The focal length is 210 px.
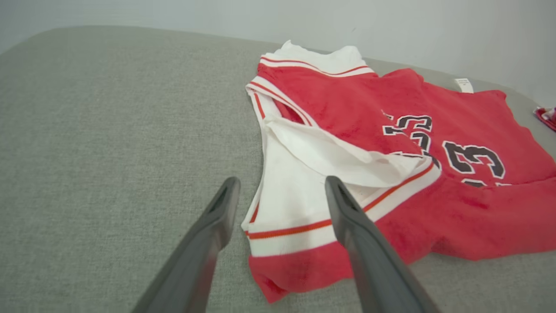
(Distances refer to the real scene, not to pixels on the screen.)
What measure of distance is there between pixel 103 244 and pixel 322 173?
0.144m

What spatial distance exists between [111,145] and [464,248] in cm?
27.4

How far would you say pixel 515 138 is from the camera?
0.260 metres

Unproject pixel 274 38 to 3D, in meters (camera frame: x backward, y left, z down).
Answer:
(-0.541, 0.005, -0.283)

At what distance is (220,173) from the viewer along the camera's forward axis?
0.535 feet

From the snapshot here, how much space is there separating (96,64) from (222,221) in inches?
10.76

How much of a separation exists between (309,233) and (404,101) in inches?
8.10

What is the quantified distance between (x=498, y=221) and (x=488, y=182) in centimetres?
5.0

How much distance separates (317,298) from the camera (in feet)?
0.410

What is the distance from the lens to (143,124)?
0.181 m

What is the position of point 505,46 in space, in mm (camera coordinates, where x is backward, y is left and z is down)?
(-618, -709, -322)

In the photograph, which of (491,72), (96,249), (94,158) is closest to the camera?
(96,249)

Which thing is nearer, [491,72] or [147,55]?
[147,55]

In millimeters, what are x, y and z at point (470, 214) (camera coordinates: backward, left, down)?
(-162, -152, 50)

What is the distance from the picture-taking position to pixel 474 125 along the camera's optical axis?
0.258 metres

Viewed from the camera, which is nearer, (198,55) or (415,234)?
(415,234)

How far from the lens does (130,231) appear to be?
12.9cm

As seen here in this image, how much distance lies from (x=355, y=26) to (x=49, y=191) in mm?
640

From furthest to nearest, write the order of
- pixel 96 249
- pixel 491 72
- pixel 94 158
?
1. pixel 491 72
2. pixel 94 158
3. pixel 96 249

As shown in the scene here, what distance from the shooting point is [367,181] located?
0.485 feet

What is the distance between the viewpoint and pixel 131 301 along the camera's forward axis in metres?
0.111

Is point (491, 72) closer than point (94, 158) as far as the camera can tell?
No

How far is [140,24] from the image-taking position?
48.7cm
